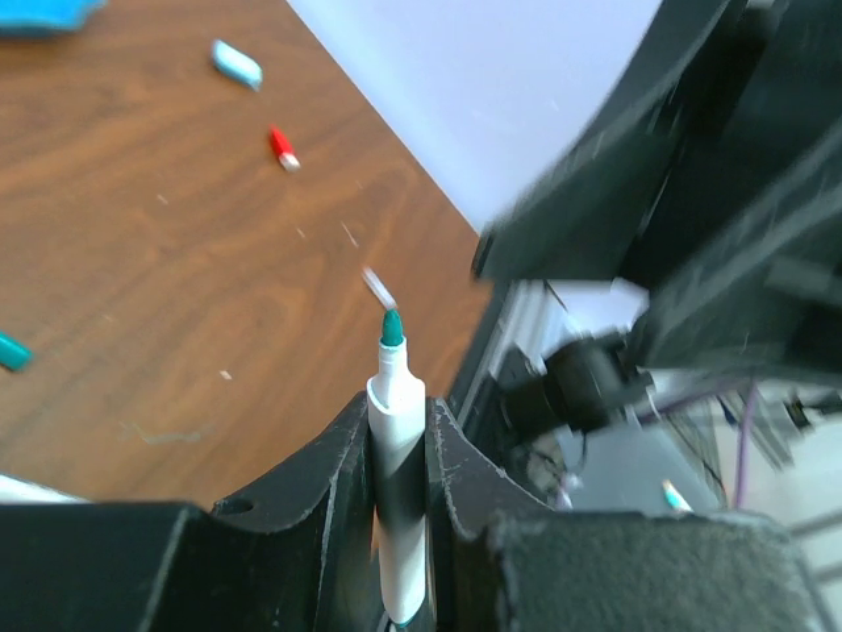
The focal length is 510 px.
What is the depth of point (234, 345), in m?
0.360
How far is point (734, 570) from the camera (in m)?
0.033
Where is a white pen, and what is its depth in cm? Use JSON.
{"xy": [395, 456], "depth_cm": 11.9}
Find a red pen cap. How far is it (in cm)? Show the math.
Location: (280, 148)
Endpoints: (271, 127), (293, 170)
Apparent span = √((293 - 271)² + (170 - 127)²) = 48 px
Real span ≈ 4.6 cm
Distance from the camera = focal length · real span / apparent span = 510 · 4.6 / 48 = 48.9 cm
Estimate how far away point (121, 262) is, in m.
0.327
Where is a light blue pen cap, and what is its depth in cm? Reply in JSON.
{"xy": [237, 62], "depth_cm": 48.1}
